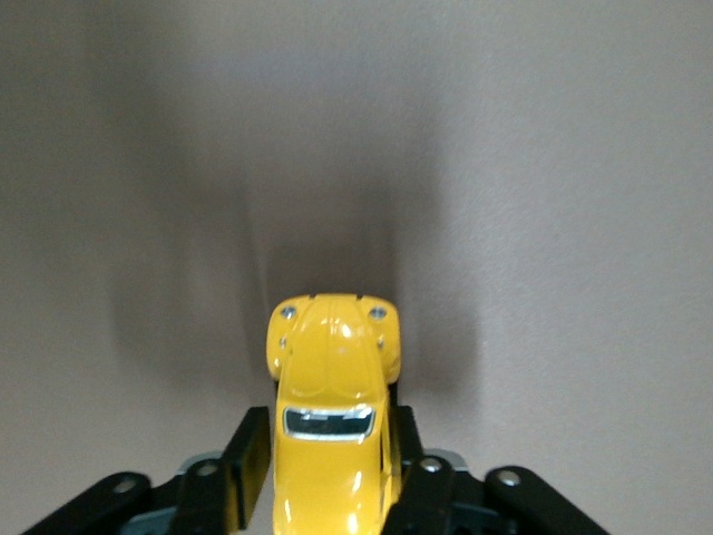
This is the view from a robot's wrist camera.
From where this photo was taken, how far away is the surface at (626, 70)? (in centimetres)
14.9
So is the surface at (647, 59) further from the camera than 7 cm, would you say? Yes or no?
yes
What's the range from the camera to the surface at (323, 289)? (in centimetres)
16.2
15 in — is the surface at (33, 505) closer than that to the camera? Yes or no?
yes
